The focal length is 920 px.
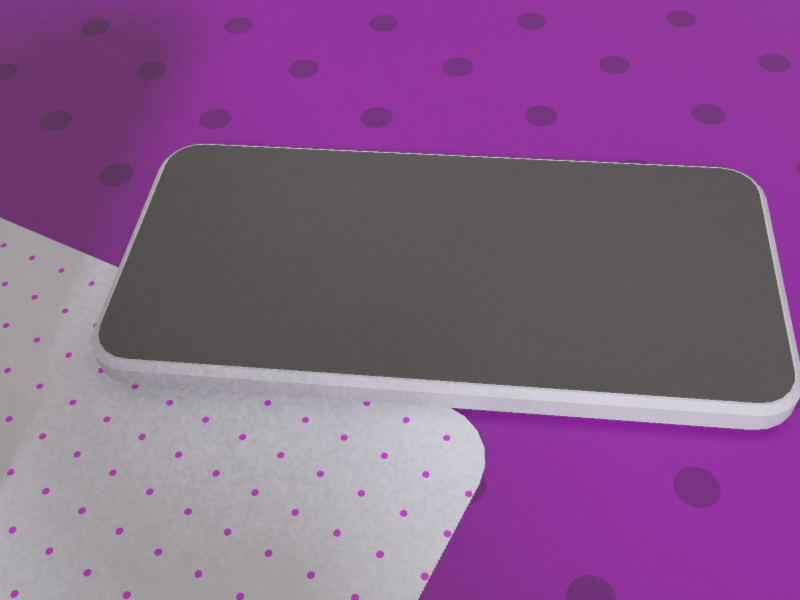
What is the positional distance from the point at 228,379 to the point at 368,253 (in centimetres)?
4.3

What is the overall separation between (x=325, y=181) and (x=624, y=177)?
72mm

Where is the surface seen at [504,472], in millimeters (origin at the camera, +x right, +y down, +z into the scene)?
(21, 34, 181)

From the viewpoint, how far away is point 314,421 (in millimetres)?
189

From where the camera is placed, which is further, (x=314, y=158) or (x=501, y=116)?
(x=501, y=116)

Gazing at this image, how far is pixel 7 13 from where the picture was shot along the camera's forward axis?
29.2 cm

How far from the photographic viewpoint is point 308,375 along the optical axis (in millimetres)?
187

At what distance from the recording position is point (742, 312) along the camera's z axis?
0.633 ft

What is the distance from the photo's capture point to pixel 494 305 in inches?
7.74

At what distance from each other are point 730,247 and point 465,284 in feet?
0.197

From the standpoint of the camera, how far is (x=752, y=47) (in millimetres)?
266

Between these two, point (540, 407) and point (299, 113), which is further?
point (299, 113)

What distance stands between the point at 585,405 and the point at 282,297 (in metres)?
0.069

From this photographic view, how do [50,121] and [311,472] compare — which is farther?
[50,121]

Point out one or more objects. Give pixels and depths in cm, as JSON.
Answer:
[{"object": "phone", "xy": [457, 285], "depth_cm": 20.1}]

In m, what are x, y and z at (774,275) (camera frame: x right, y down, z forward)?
(0.081, -0.005, 0.199)

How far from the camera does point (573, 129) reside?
0.806 ft

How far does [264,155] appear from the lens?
0.756ft
